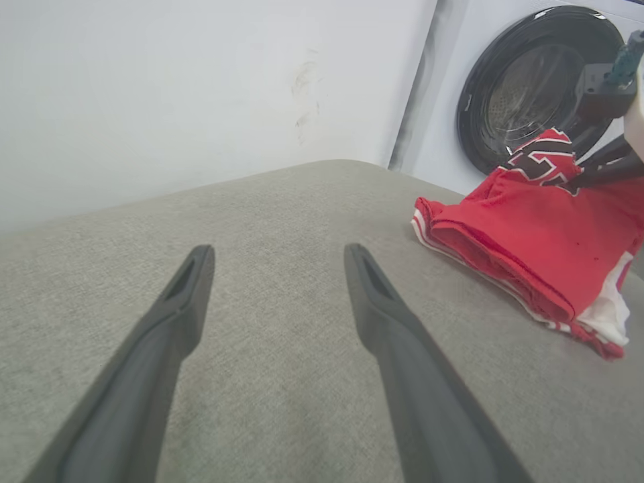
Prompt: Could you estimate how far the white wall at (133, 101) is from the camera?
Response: 45.5 centimeters

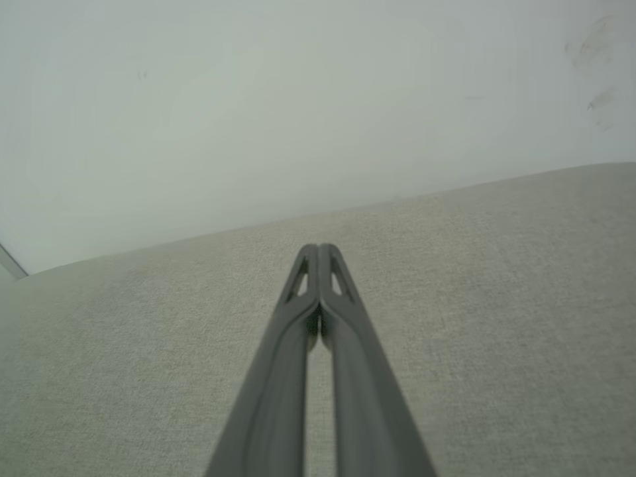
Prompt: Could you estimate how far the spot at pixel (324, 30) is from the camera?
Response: 50.6 centimeters

